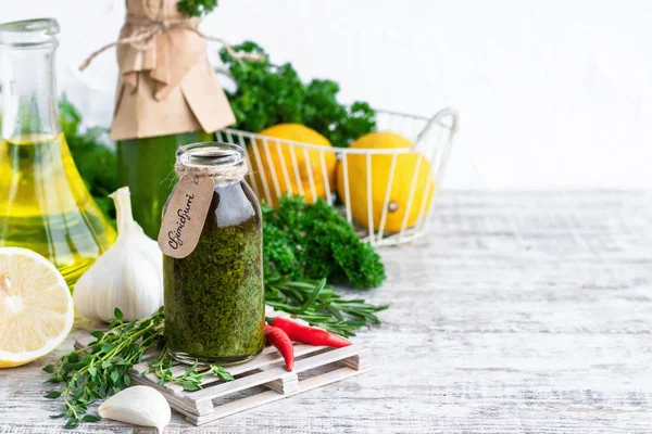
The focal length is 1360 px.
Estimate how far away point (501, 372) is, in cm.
68.0
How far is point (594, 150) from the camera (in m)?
1.072
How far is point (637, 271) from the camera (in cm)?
83.5
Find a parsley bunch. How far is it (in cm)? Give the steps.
Position in the image: (291, 100)
Opposite edges: (222, 61), (374, 129)
Apparent size = √((374 - 222)² + (129 - 61)²) = 167 px
Real size ≈ 11.1 cm
Distance from the camera = focal length · real size / apparent size = 1360 · 11.1 / 167 = 90.4 cm
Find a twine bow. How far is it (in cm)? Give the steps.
Position in the image: (155, 30)
Opposite edges: (92, 52), (262, 56)
Apparent size = √((262 - 92)² + (56 - 52)²) = 170 px
Real size ≈ 9.8 cm
Distance from the camera = focal length · real size / apparent size = 1360 · 9.8 / 170 = 78.4 cm
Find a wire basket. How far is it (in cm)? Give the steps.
Position in the image: (323, 181)
Opposite edges: (218, 138), (442, 177)
Apparent size = √((442 - 218)² + (177 - 138)²) = 227 px
Real size ≈ 14.6 cm
Distance from the camera = focal length · real size / apparent size = 1360 · 14.6 / 227 = 87.5 cm
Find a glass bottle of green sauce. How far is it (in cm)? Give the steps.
Position in the image: (217, 268)
Opposite edges: (213, 361), (226, 144)
Apparent size = √((226 - 213)² + (361 - 144)²) = 217 px
Real size ≈ 10.2 cm
Distance from the camera = focal length · real size / apparent size = 1360 · 10.2 / 217 = 63.9 cm
